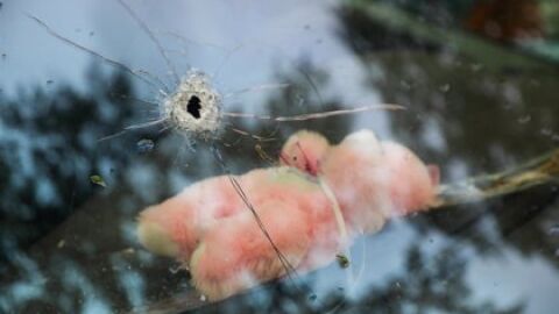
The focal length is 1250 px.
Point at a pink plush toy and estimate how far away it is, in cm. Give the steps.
Position in the image: (287, 209)
Opposite edges: (149, 249), (433, 168)
Size in pixels = √((433 - 149)² + (249 - 168)²) = 295 px
Actual size ≈ 16.0 cm
Distance = focal length × actual size / size in pixels = 1250 × 16.0 / 295 = 67.8 cm
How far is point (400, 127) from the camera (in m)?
0.727
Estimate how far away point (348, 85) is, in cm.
73.7
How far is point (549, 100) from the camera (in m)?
0.747
